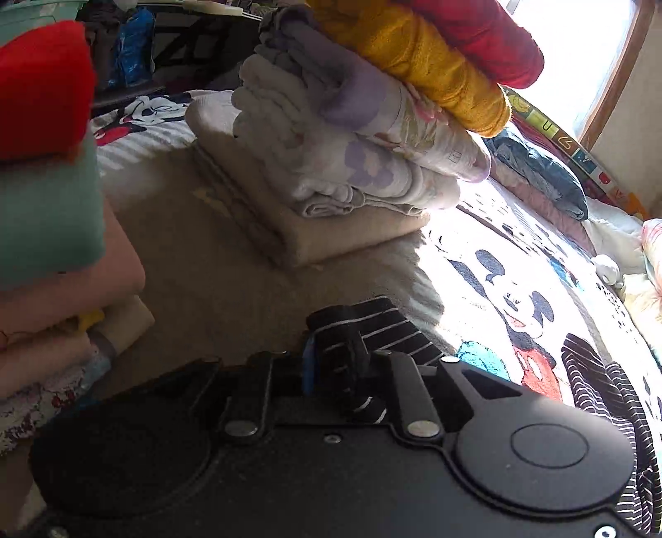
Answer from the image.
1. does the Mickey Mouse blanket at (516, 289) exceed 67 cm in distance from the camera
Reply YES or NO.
NO
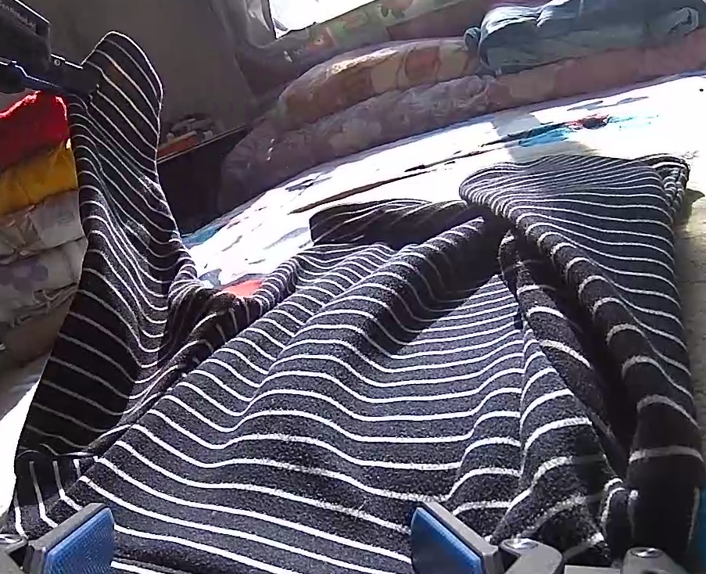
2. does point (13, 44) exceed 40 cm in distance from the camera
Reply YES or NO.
NO
